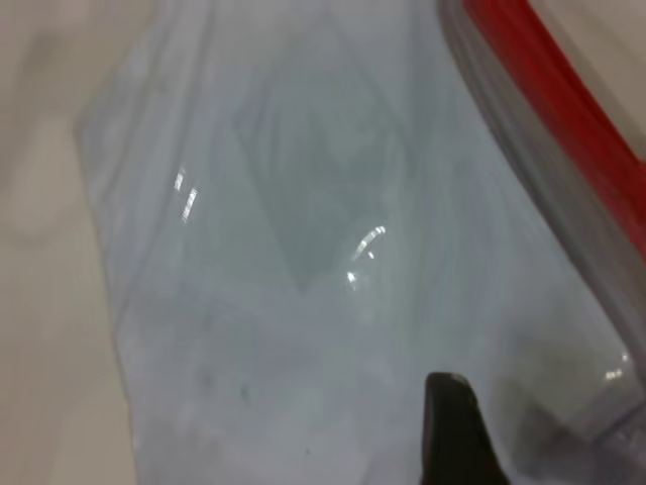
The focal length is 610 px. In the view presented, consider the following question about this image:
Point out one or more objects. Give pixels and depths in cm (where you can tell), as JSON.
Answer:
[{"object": "zipper", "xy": [565, 110]}, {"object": "bag", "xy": [302, 254], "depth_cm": 23.2}]

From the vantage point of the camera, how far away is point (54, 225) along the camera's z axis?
14.99 inches

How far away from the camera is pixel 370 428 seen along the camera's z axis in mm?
197

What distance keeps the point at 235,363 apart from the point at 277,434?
36 millimetres

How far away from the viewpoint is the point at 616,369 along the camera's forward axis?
15.2 centimetres

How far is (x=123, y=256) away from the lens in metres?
0.320

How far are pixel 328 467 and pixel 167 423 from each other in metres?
0.094

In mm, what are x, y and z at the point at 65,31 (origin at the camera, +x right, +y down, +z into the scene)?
(-173, -148, 424)

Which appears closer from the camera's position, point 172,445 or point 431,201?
point 431,201

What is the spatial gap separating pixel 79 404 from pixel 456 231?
23.1 centimetres

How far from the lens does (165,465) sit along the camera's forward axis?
0.867 feet

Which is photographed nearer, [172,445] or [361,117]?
[361,117]

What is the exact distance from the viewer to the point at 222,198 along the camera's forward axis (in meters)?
0.271

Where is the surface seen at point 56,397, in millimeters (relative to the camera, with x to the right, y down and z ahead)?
(-144, 83, 341)

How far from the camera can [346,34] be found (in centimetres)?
23.7

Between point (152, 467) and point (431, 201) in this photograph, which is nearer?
point (431, 201)

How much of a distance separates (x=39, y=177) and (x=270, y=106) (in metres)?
0.220

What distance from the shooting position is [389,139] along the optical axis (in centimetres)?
21.3
